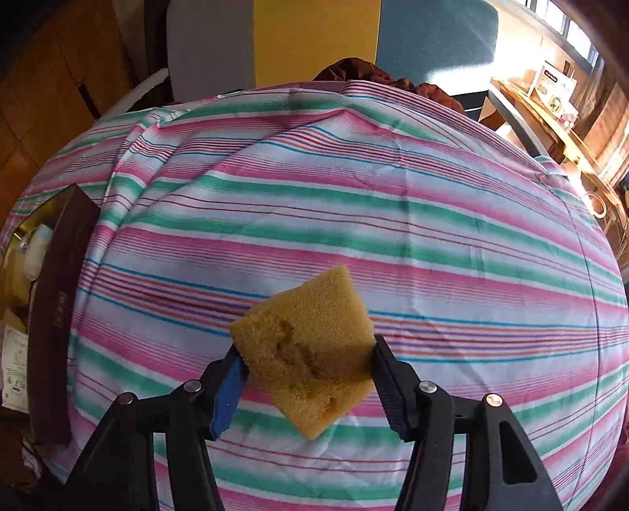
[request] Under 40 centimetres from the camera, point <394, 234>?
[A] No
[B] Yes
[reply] B
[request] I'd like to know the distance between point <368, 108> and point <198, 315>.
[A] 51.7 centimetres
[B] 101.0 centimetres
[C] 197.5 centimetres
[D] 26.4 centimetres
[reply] D
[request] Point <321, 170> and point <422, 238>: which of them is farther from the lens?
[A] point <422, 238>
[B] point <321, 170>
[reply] B
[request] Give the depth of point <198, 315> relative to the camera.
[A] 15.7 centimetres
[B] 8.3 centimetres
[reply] A
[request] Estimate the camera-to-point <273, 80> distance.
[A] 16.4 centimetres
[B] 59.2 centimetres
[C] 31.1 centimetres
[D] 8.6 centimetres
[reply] B
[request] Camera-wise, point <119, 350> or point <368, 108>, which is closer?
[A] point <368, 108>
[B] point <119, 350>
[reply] B
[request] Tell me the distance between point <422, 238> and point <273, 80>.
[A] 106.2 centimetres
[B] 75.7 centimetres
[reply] B
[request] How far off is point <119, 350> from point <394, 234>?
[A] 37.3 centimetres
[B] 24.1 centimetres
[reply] B
